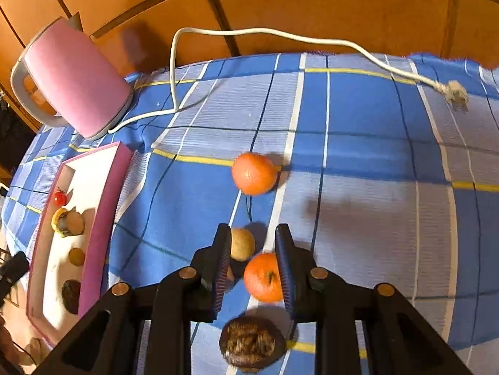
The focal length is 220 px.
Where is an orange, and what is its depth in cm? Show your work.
Pixel: (254, 173)
Edge pixels: (231, 168), (277, 181)
Span in the image = √((277 − 231)² + (181 − 168)²) = 48 px
Physical span ≈ 4.2 cm
Distance from the camera = focal length × physical span ÷ span in the image = 220 × 4.2 ÷ 48 = 19.2 cm
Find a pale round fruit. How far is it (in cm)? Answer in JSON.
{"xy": [241, 244], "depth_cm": 17.1}
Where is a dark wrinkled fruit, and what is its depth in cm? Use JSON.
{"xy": [252, 342], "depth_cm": 12.0}
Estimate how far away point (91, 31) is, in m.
0.349
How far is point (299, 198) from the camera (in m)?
0.198
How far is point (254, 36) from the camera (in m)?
0.338
